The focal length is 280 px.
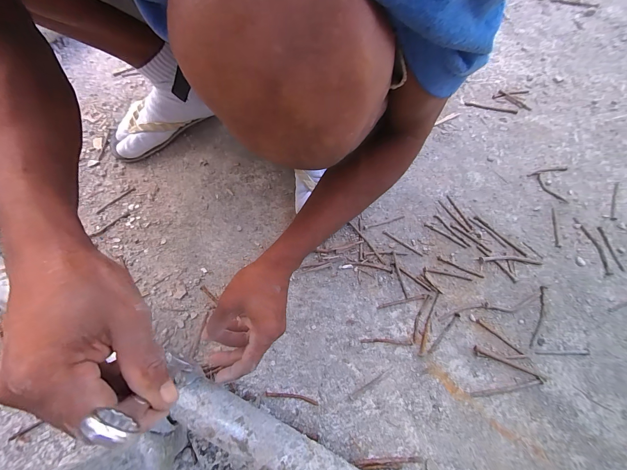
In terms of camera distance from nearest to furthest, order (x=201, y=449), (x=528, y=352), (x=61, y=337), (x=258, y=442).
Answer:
(x=61, y=337)
(x=258, y=442)
(x=201, y=449)
(x=528, y=352)

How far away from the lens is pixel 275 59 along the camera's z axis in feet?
0.403

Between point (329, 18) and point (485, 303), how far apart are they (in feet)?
1.473

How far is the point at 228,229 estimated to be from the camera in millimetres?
486

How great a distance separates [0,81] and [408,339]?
19.54 inches

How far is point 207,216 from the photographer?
0.496 m

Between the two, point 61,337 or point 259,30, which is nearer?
point 259,30

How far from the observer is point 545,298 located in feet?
1.427

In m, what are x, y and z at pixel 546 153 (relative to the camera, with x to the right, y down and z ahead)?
(0.441, -0.155, 0.534)

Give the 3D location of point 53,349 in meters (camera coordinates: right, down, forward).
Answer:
(-0.133, 0.058, 0.144)

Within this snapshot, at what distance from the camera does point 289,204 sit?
1.638ft

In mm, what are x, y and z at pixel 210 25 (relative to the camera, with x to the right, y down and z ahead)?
(-42, -85, 115)

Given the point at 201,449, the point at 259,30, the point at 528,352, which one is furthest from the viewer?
the point at 528,352

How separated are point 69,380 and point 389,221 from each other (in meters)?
0.436

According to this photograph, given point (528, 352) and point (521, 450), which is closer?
point (521, 450)

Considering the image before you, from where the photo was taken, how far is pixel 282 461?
10.89 inches

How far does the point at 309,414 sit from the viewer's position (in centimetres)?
38.3

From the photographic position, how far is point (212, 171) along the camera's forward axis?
0.531m

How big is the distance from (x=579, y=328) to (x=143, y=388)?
561 millimetres

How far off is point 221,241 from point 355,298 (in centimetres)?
24.1

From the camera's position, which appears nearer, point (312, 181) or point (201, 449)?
point (201, 449)

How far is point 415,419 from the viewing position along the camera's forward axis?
1.239ft
